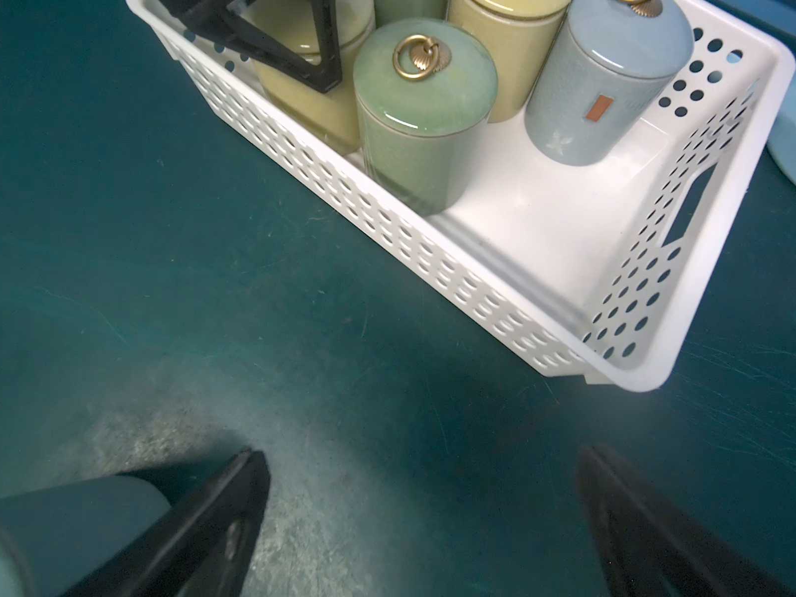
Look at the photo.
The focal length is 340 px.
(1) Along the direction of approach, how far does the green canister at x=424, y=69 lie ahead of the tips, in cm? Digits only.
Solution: 14.0
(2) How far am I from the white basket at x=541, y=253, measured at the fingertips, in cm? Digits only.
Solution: 20.2
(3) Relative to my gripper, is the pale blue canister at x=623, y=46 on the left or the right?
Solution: right
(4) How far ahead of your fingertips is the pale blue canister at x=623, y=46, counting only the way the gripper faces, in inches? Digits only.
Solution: 7.1
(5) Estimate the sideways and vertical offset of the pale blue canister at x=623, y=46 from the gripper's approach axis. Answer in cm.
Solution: right: 12.4 / up: 11.8
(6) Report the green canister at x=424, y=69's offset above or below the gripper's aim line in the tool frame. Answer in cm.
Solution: up: 10.4
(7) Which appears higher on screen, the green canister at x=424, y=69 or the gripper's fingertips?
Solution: the green canister at x=424, y=69
